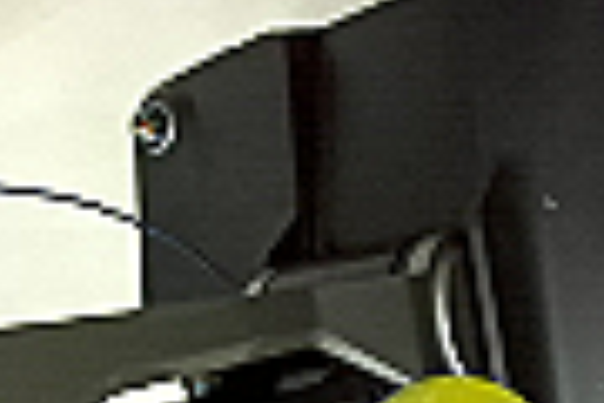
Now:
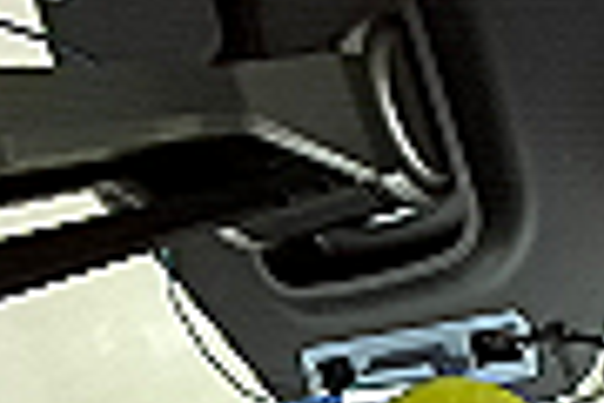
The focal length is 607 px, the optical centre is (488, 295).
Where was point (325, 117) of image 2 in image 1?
[386, 334]
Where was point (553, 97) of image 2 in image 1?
[597, 329]
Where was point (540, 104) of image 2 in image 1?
[583, 332]
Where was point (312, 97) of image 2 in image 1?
[378, 314]
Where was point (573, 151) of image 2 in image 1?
out of view
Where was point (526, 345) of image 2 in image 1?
out of view
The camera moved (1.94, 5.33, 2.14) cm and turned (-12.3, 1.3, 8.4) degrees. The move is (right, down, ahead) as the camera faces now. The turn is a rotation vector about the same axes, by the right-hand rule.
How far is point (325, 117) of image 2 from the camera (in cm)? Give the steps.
Match in image 1: (386, 334)
Lens distortion: small
With the camera's turn undone = (386, 334) rotated by (12.3, -1.3, -8.4) degrees = (368, 219)
Disparity in y = 219 − 117 = 102 px
Pixels from centre = 219 − 295 = -76 px
Depth = (focal length × move down − pixels from centre × move ahead) ÷ disparity = (607 × 5.33 − (-76) × 2.14) ÷ 102 = (3235.31 − (-162.64)) ÷ 102 = 3397.95 ÷ 102 = 33.3 cm
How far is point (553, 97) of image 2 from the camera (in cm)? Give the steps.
Match in image 1: (597, 329)
Lens distortion: small
With the camera's turn undone = (597, 329) rotated by (12.3, -1.3, -8.4) degrees = (578, 183)
Disparity in y = 183 − 97 = 86 px
Pixels from centre = 183 − 295 = -112 px
Depth = (focal length × move down − pixels from centre × move ahead) ÷ disparity = (607 × 5.33 − (-112) × 2.14) ÷ 86 = (3235.31 − (-239.68)) ÷ 86 = 3474.99 ÷ 86 = 40.4 cm
